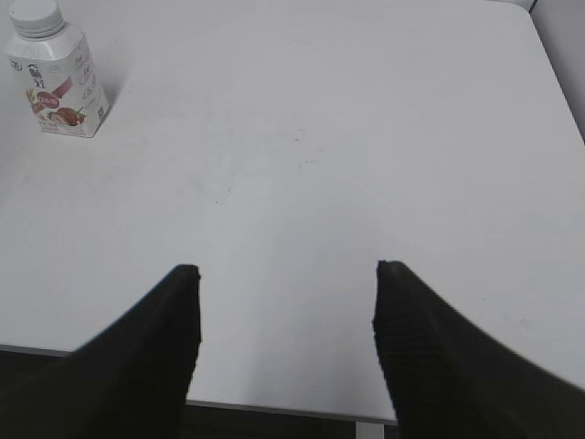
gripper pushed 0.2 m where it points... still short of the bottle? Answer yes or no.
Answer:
yes
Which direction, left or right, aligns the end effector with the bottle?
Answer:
left
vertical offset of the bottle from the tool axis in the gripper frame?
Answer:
0.005 m up
